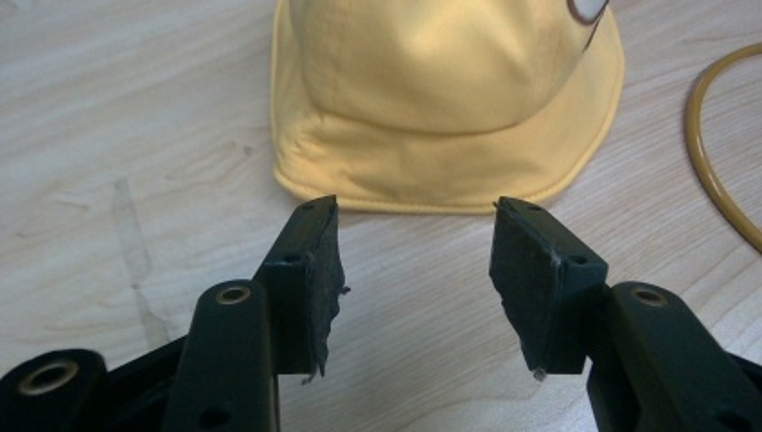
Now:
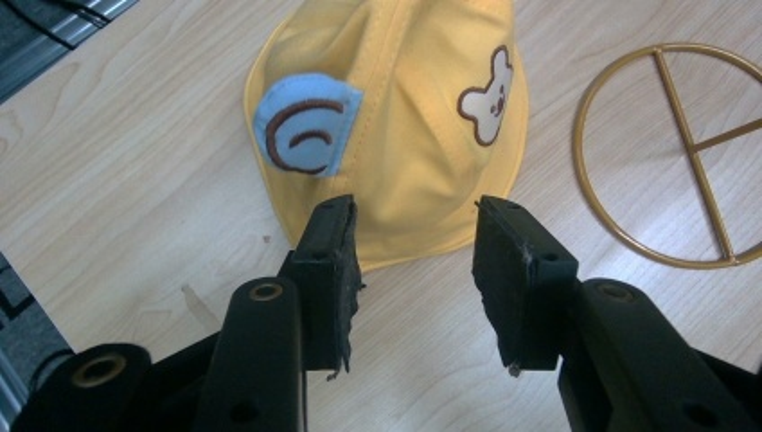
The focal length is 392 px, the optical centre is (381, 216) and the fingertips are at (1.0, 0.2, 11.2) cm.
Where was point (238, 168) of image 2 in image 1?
[246, 72]
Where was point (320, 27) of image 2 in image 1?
out of view
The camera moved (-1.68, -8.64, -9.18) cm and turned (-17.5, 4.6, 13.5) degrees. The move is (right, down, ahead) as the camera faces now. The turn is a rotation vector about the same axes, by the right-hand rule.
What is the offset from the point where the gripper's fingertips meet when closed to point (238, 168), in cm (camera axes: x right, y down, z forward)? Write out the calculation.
Same point in image 1: (246, 72)
Lens distortion: small
Corrected for the turn = (246, 72) rotated by (17.5, -4.6, -13.5) degrees = (130, -44)
Parallax in y = -44 - 168 = -212 px
Pixels from centre = -44 - 216 = -260 px
Depth = (focal length · move down - pixels from centre · move ahead) / parallax = (392 · (-8.64) - (-260) · (-9.18)) / (-212) = (-3386.88 - 2386.8) / (-212) = -5773.68 / (-212) = 27.2 cm
Right of the camera = (x - centre x) · depth / focal length = (238 - 381) · 27.2 / 392 = -9.9 cm
Down from the camera = (y - centre y) · depth / focal length = (168 - 216) · 27.2 / 392 = -3.3 cm
From the fingertips = (right, down, depth) - fingertips = (-9.9, -3.3, 27.2) - (1.0, 0.2, 11.2) = (-10.9, -3.5, 16.0) cm
Is that point where the fingertips would close? no
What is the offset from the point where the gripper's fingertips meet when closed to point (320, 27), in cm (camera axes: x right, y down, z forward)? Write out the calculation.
Same point in image 1: out of view, so can't triangulate
Estimated depth ≈ 18.2 cm
Right of the camera = (x - centre x) · depth / focal length = (320 - 381) · 18.2 / 392 = -2.8 cm
Down from the camera = (y - centre y) · depth / focal length = (27 - 216) · 18.2 / 392 = -8.8 cm
From the fingertips = (right, down, depth) - fingertips = (-2.8, -8.8, 18.2) - (1.0, 0.2, 11.2) = (-3.8, -9.0, 7.0) cm
Is that point where the fingertips would close? no
